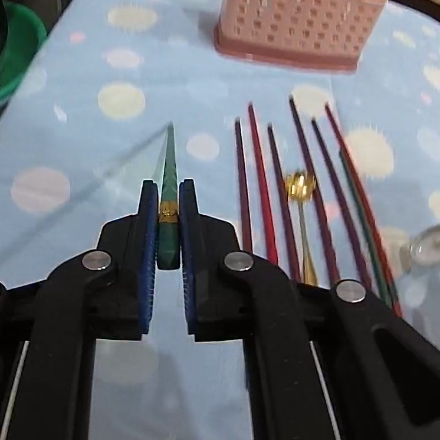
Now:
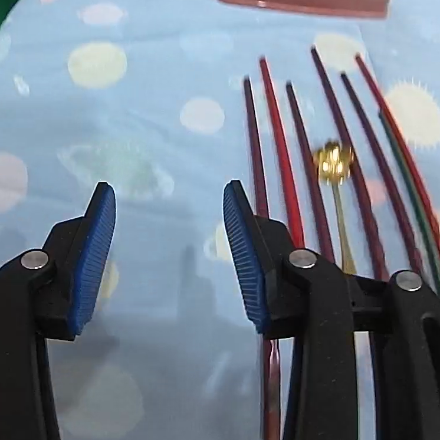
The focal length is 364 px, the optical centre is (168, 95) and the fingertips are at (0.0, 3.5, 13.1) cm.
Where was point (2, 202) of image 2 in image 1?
[49, 205]
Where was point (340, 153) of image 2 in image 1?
[305, 180]
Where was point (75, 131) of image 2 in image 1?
[106, 152]
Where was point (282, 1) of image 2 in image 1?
[270, 55]
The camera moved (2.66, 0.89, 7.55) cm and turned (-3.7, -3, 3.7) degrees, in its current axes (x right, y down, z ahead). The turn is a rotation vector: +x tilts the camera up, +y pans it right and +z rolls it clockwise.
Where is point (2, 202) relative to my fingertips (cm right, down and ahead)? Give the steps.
In image 1: (49, 205)
Lens distortion: too large to triangulate
Depth: about 19.6 cm
Right of the camera: about -10.0 cm
Down from the camera: about 6.5 cm
Offset = (right, down, depth) - fingertips = (-10.0, 6.5, 19.6) - (0.0, 3.5, 13.1) = (-10.0, 3.0, 6.5) cm
Between the fingers? no
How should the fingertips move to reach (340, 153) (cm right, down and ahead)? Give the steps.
In image 1: (305, 180)
Lens distortion: too large to triangulate
Depth: about 21.2 cm
Right of the camera: about 11.0 cm
Down from the camera: about 3.7 cm
Offset = (right, down, depth) - fingertips = (11.0, 3.7, 21.2) - (0.0, 3.5, 13.1) = (11.0, 0.2, 8.1) cm
Between the fingers? no
